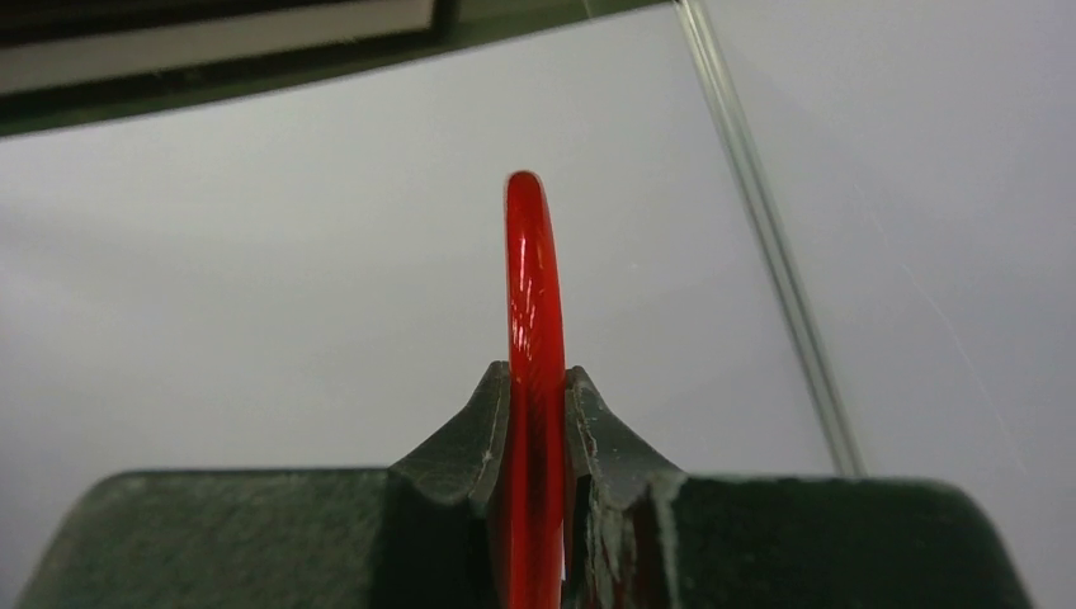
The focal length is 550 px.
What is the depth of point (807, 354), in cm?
79.5
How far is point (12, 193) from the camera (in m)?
0.58
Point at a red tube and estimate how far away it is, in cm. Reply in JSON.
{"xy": [532, 555], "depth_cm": 11.9}
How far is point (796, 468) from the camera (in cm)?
78.4
